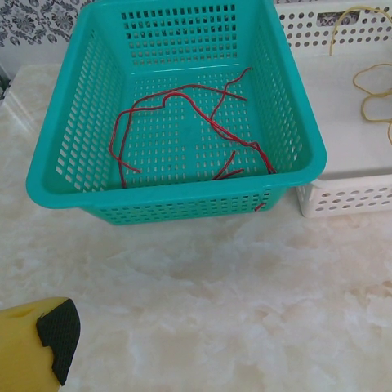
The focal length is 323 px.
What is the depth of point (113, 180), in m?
0.40
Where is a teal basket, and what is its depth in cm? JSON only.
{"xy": [175, 176], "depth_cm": 40.1}
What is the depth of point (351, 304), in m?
0.31
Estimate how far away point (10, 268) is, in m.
0.34
